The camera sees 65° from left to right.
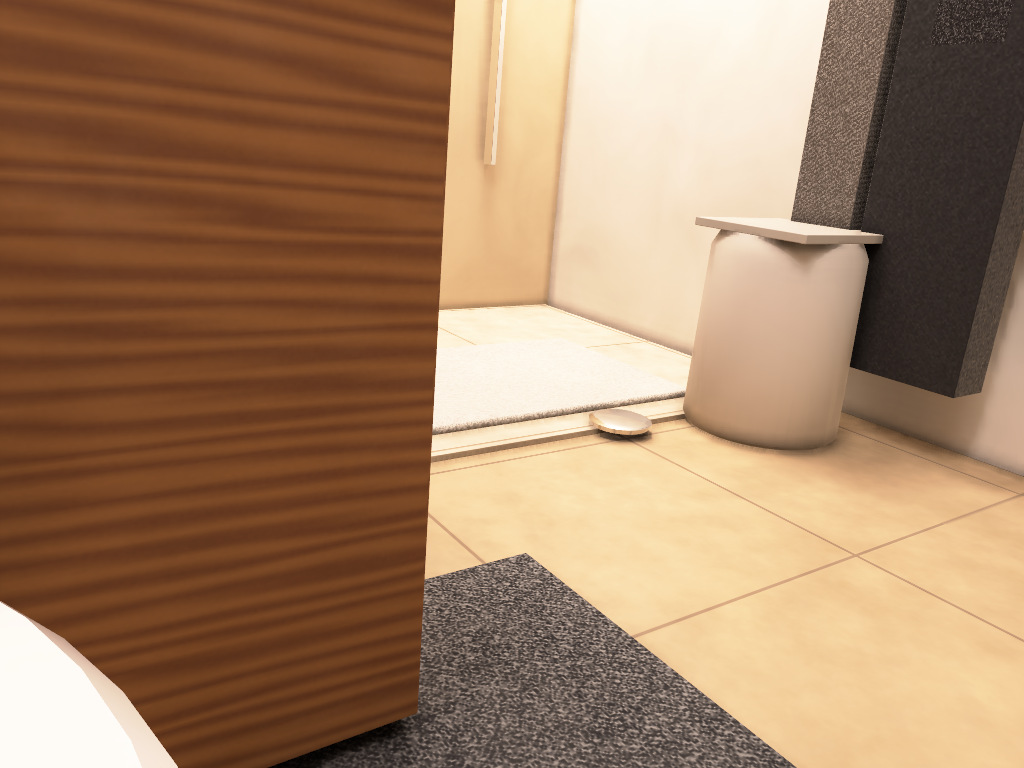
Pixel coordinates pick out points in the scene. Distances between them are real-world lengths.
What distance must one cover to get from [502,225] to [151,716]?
2.536 meters

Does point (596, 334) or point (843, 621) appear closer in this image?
point (843, 621)

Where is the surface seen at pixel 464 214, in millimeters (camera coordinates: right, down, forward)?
(-174, -622, 2939)

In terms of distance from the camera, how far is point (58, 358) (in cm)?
56.5

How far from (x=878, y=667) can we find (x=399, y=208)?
894 millimetres

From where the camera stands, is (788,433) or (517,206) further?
(517,206)

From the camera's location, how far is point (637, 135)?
2.747 m

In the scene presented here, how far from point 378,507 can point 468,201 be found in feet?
7.606

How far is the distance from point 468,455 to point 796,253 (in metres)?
0.838

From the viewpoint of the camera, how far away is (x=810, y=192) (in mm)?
1985

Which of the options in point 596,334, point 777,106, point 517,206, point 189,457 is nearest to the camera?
point 189,457

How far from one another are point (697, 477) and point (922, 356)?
23.67 inches

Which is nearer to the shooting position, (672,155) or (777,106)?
(777,106)

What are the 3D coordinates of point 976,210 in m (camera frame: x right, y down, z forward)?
(0.965, -0.361, 1.665)

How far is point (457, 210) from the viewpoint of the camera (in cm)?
291.8

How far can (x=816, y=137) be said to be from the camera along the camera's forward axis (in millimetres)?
1956

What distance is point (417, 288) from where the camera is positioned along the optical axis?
0.708 meters

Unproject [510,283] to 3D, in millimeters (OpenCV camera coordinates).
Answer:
(-6, -394, 3141)

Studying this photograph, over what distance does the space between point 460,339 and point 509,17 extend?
1179mm

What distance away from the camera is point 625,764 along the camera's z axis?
838 millimetres

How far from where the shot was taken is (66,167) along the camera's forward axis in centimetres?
53.5

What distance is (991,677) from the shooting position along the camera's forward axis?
1.083 m

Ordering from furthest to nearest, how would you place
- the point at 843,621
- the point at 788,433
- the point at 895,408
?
1. the point at 895,408
2. the point at 788,433
3. the point at 843,621
